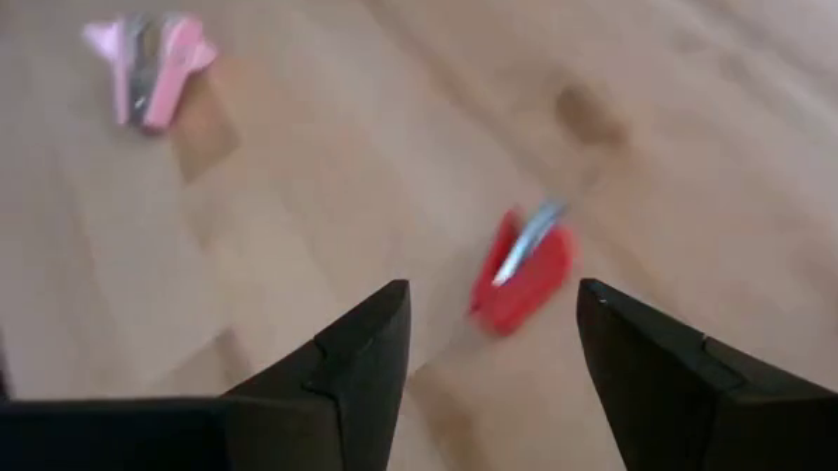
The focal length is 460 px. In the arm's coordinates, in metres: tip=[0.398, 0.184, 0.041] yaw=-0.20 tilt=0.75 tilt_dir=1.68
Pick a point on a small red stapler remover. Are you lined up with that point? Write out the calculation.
Small red stapler remover: at (522, 267)
Going straight down, the gripper lands at: (520, 316)
Gap right in the image ≈ 0.001 m
Gap up in the image ≈ 0.015 m
Image right, in the arm's axes = (cos(yaw), sin(yaw)) = (cos(-0.20), sin(-0.20)) = (0.980, -0.199)
Image up, in the arm's axes = (-sin(yaw), cos(yaw)) = (0.199, 0.980)
Move = gap right × image right + gap up × image up = 0.001 × (0.980, -0.199) + 0.015 × (0.199, 0.980) = (0.004, 0.015) m
Target = tip + move = (0.398, 0.184) + (0.004, 0.015) = (0.402, 0.199) m
Length of the move = √(0.004² + 0.015²) = 0.016 m
Lined up (within 0.02 m)? 0.016 < 0.02, so yes
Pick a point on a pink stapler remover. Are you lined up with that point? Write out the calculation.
Pink stapler remover: at (145, 46)
Going straight down, the gripper lands at: (520, 316)
Gap right in the image ≈ -0.163 m
Gap up in the image ≈ 0.125 m
Image right, in the arm's axes = (cos(yaw), sin(yaw)) = (cos(-0.20), sin(-0.20)) = (0.980, -0.199)
Image up, in the arm's axes = (-sin(yaw), cos(yaw)) = (0.199, 0.980)
Move = gap right × image right + gap up × image up = -0.163 × (0.980, -0.199) + 0.125 × (0.199, 0.980) = (-0.135, 0.155) m
Target = tip + move = (0.398, 0.184) + (-0.135, 0.155) = (0.263, 0.339) m
Length of the move = √((-0.135)² + 0.155²) = 0.206 m
Lined up (within 0.02 m)? 0.206 ≥ 0.02, so no
